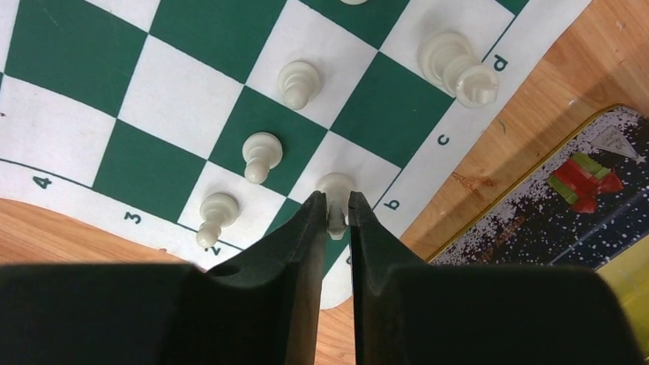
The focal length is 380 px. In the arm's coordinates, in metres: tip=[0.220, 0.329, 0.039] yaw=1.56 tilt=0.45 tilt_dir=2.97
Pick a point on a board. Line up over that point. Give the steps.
Board: pixel (145, 33)
Going straight down, the gripper lands at: (336, 182)
Gap right in the image ~ -0.066 m
Gap up in the image ~ 0.062 m
Image right, in the arm's axes = (cos(yaw), sin(yaw)) = (cos(1.56), sin(1.56)) = (0.011, 1.000)
Image up, in the arm's axes = (-sin(yaw), cos(yaw)) = (-1.000, 0.011)
Move = gap right * image right + gap up * image up = -0.066 * (0.011, 1.000) + 0.062 * (-1.000, 0.011) = (-0.063, -0.065) m
Target = tip + move = (0.220, 0.329) + (-0.063, -0.065) = (0.157, 0.264) m
Length of the move = sqrt((-0.063)**2 + (-0.065)**2) = 0.091 m
Lined up before the move (within 0.02 m)? 0.091 >= 0.02, so no
